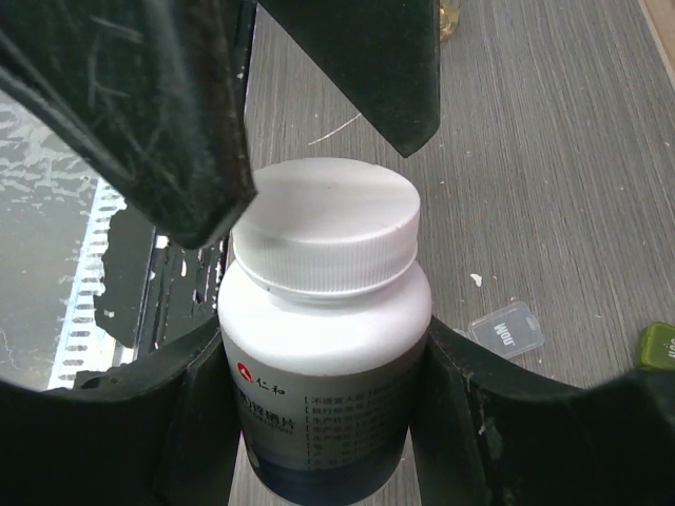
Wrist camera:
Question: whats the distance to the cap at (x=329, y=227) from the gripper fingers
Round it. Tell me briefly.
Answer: Looks like 0.07 metres.

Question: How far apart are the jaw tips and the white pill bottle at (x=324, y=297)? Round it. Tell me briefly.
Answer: Roughly 0.07 metres.

